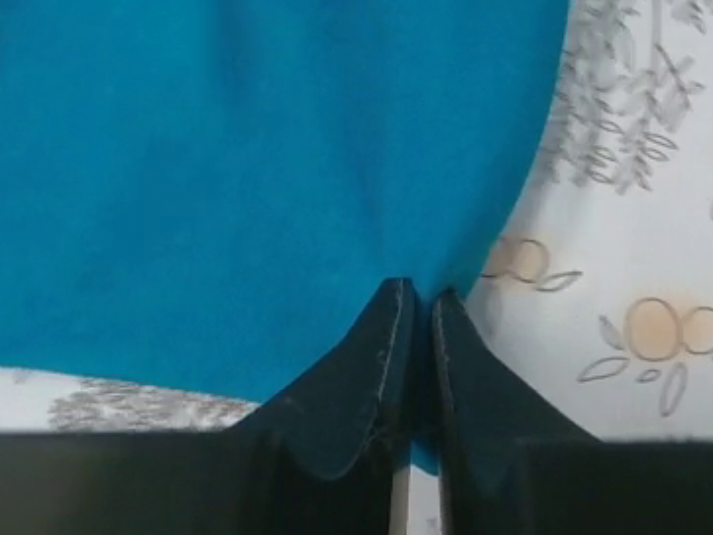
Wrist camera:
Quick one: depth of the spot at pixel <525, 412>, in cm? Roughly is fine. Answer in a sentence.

The spot at pixel <525, 412> lies at roughly 8 cm from the camera.

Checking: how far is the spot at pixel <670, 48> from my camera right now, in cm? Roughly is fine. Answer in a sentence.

Measured from the camera, the spot at pixel <670, 48> is 15 cm away.

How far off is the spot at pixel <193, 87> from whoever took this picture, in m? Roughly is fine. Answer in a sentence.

The z-distance from the camera to the spot at pixel <193, 87> is 0.17 m.

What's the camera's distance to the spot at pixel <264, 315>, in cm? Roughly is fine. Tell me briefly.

The depth of the spot at pixel <264, 315> is 17 cm.

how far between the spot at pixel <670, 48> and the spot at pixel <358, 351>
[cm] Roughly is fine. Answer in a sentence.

In the real scene, the spot at pixel <670, 48> and the spot at pixel <358, 351> are separated by 9 cm, point to point.

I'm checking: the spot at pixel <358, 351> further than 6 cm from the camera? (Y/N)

Y

